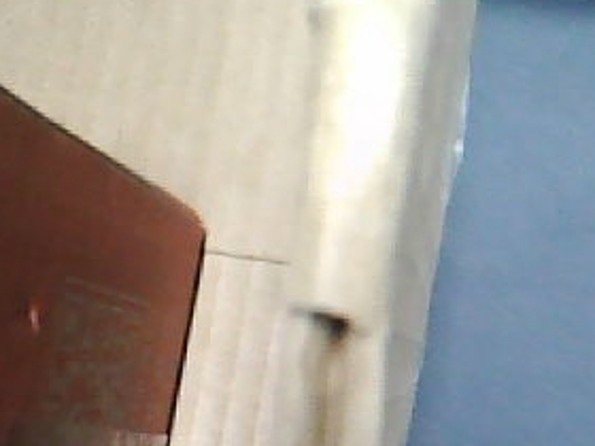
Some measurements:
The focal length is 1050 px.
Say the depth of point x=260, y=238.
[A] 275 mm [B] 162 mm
[A] 275 mm

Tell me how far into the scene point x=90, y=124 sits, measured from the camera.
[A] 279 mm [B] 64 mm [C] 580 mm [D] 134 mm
[A] 279 mm

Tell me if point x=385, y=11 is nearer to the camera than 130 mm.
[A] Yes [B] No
[A] Yes

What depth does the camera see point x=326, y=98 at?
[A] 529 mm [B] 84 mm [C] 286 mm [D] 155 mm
[B] 84 mm

